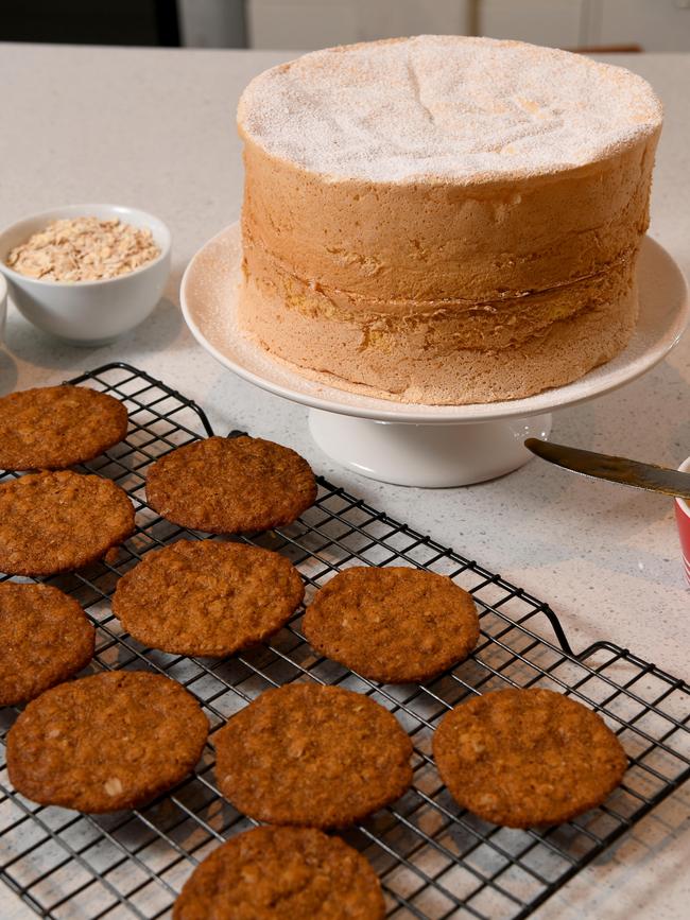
Operator: the layer cake at pixel (445, 214), width
Round it.
Robot: 21 centimeters
Operator: What's the end-to-end length of the white cake stand? Round it.
Robot: 26 centimeters
Operator: Roughly how long would you say the golden brown cookie at pixel (105, 741) is? Round it.
Robot: 9 centimeters
